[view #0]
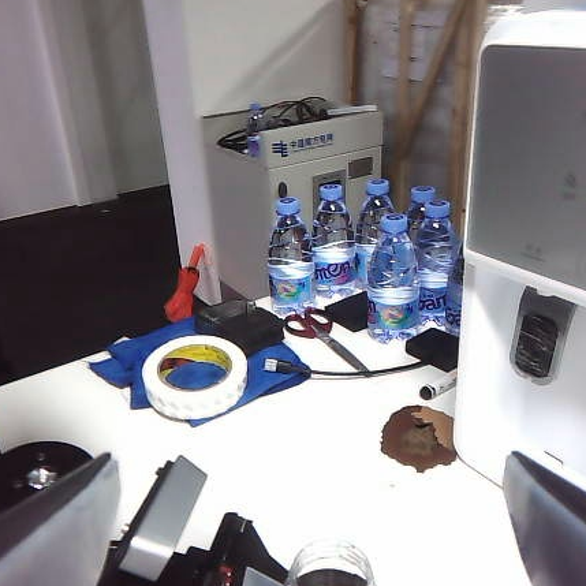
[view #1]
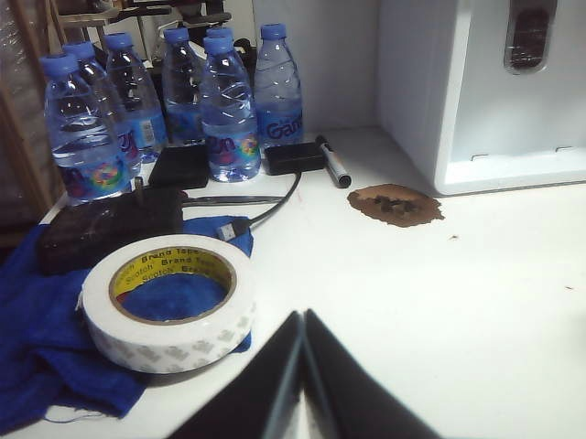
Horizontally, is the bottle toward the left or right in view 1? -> Left.
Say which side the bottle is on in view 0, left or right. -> Right.
